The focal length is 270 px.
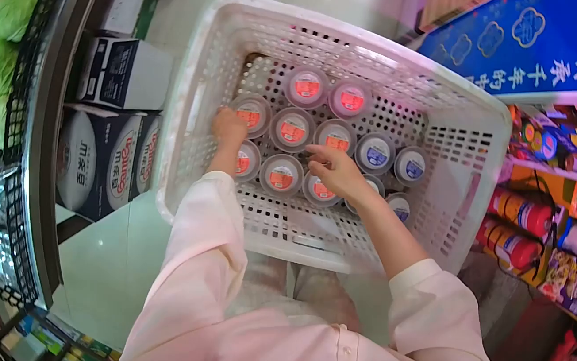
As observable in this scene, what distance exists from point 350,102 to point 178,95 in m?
0.358

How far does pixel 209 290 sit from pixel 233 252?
0.058 meters

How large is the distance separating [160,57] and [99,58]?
294mm

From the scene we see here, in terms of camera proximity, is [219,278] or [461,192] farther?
[461,192]

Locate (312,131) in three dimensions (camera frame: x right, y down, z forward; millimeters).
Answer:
(53, -107, 584)

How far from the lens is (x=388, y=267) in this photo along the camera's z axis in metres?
0.356

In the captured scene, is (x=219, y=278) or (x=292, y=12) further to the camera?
(x=292, y=12)

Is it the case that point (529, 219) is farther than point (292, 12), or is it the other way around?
point (529, 219)

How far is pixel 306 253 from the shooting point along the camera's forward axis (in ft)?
1.404

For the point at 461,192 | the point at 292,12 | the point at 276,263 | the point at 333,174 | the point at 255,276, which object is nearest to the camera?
the point at 292,12

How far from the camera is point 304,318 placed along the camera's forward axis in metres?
0.443

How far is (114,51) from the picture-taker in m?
0.728

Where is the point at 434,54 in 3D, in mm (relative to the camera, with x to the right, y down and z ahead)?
(460, -398, 704)

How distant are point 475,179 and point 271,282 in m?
0.523

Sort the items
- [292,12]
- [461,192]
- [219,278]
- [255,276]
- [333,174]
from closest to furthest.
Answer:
[219,278] → [292,12] → [333,174] → [461,192] → [255,276]

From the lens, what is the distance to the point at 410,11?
92.9cm

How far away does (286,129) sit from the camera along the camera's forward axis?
570mm

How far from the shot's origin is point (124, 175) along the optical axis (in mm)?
905

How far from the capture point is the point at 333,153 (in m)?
0.434

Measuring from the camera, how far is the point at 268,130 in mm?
593

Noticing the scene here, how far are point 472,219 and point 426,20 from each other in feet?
2.446

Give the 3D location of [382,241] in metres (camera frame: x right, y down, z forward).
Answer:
(0.129, 0.085, 0.353)

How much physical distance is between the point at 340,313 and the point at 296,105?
473 millimetres
